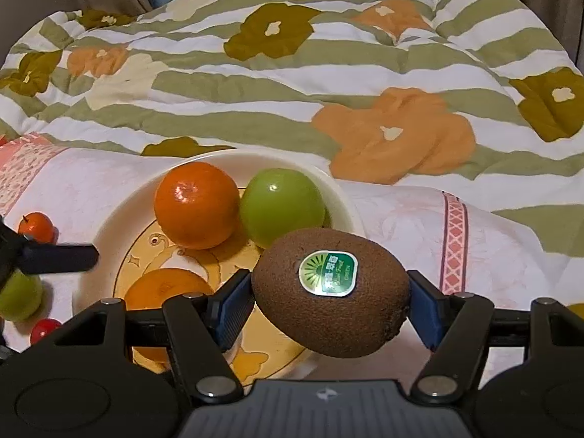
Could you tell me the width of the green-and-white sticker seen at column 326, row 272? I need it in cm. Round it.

2 cm

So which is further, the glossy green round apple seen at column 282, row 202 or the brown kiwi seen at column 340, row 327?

the glossy green round apple

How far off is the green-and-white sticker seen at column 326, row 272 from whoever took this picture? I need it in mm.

119 mm

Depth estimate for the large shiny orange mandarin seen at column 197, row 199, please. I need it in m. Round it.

0.24 m

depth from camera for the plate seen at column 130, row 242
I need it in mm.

265 mm

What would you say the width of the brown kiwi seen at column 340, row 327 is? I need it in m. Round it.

0.05 m

